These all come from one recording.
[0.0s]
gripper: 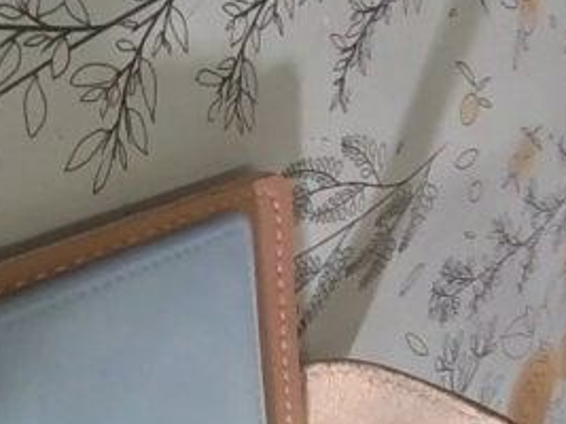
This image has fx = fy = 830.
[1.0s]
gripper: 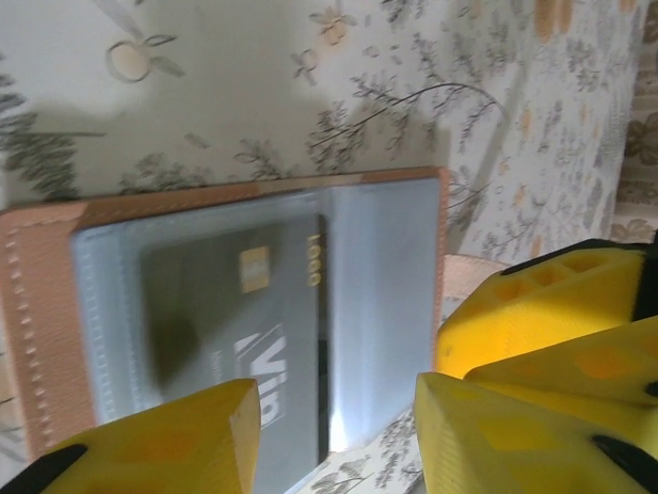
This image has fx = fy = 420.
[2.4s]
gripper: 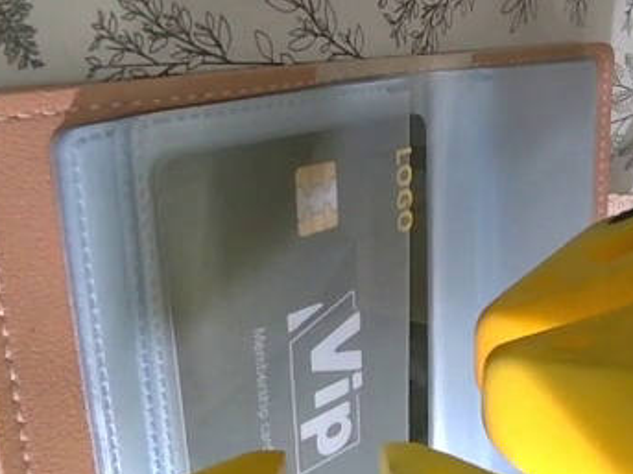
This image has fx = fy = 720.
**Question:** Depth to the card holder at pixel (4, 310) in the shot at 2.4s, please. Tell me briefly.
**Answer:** I'd estimate 93 millimeters.

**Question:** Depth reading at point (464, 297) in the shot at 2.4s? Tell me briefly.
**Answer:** That's 159 millimeters.

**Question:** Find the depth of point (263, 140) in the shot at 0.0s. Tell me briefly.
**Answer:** Point (263, 140) in the shot at 0.0s sits about 142 millimeters away.

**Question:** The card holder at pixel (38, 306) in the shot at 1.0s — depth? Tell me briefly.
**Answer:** Its depth is about 81 millimeters.

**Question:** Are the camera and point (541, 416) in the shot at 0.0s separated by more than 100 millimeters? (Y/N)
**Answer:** Y.

